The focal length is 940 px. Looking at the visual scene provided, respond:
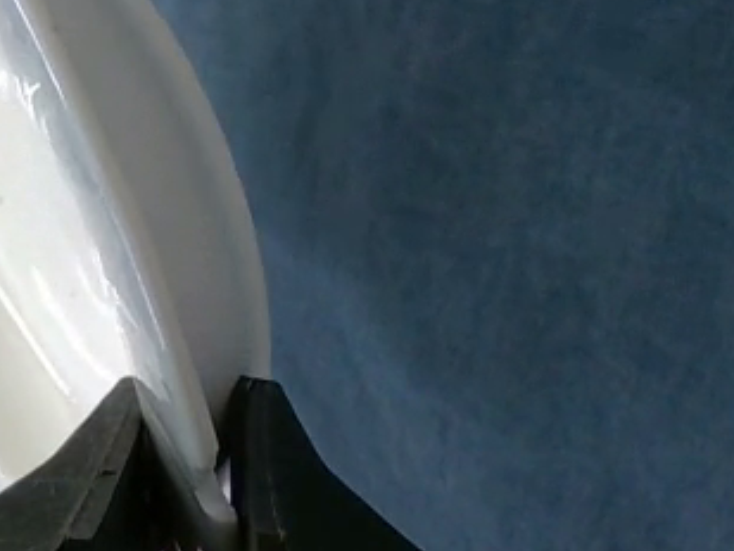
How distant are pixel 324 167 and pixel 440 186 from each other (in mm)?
42

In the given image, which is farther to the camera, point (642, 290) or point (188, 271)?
point (642, 290)

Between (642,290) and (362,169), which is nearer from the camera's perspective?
(642,290)

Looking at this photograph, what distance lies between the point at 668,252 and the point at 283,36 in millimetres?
119

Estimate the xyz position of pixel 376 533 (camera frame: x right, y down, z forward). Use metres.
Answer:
(0.001, 0.024, 0.086)

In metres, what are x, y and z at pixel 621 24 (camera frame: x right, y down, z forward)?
(0.047, -0.047, 0.183)

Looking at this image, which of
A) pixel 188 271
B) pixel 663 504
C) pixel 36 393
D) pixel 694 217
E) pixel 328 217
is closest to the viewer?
pixel 188 271

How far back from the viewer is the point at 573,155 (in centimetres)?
19.9

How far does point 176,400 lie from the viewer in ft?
0.381

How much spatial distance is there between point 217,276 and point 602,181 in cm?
9.4

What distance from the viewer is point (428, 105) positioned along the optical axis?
0.223m

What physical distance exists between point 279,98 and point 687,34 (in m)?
0.120

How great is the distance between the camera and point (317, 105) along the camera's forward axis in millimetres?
251

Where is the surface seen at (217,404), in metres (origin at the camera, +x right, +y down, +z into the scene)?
(-0.021, 0.018, 0.127)

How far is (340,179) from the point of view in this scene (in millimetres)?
253

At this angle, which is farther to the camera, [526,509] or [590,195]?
[526,509]

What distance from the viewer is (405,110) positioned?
22.8 centimetres

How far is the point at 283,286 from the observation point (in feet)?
0.940

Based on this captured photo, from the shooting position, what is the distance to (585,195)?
0.200m

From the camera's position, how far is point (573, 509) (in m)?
0.223

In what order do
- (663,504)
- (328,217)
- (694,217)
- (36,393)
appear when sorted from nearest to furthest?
1. (694,217)
2. (663,504)
3. (36,393)
4. (328,217)

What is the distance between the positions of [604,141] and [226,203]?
0.283 ft

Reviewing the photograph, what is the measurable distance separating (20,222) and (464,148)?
105 millimetres
